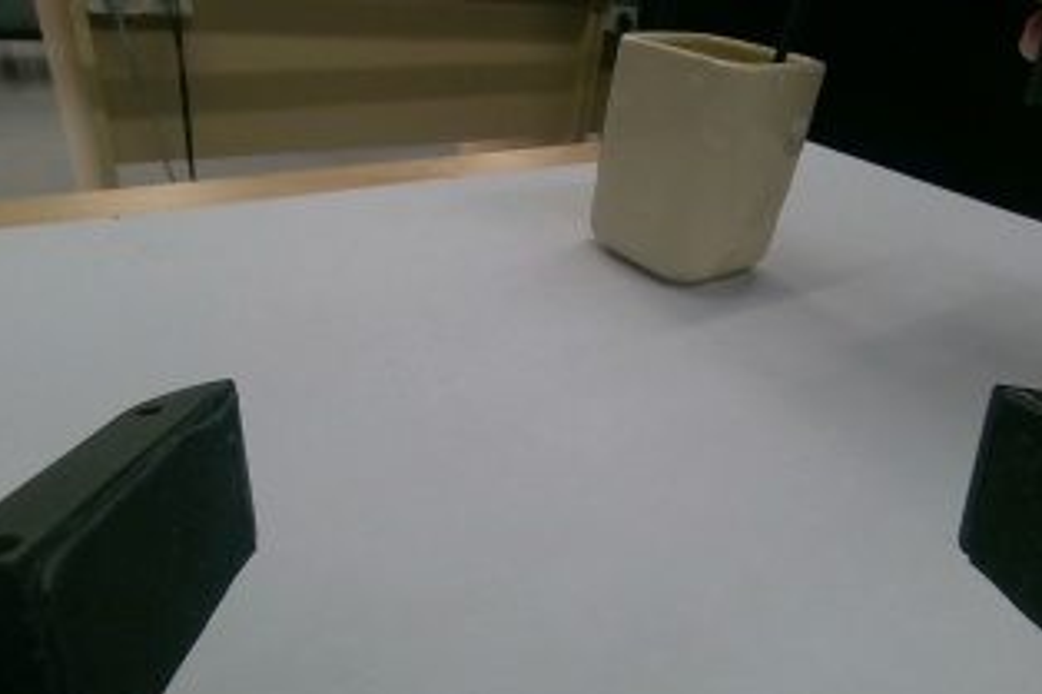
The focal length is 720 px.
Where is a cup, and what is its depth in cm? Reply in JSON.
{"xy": [698, 157], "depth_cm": 33.4}
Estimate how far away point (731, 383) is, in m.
0.304
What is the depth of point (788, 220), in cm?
48.0
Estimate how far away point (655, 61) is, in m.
0.333
